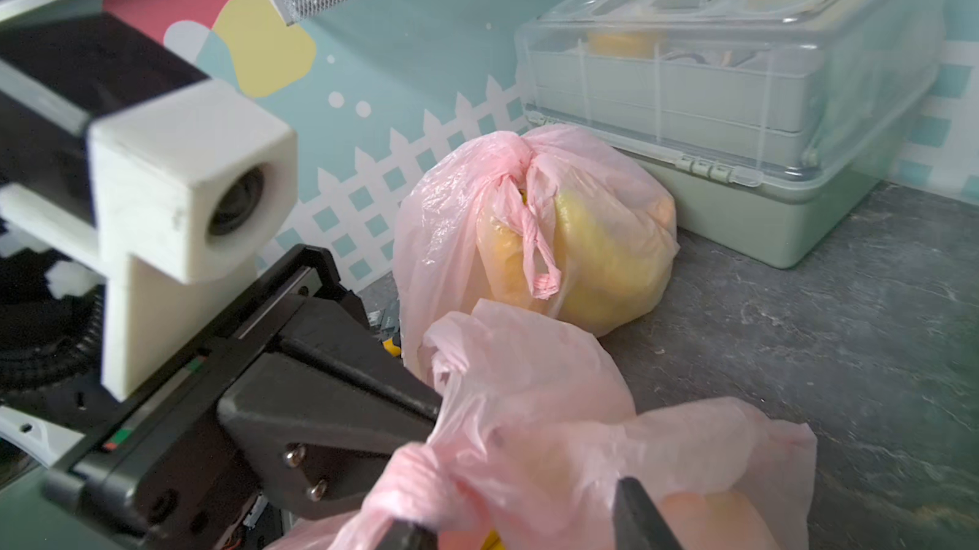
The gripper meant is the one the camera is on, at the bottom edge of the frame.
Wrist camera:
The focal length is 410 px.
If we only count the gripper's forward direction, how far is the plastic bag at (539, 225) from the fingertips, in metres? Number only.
0.239
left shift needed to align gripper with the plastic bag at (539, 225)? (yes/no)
no
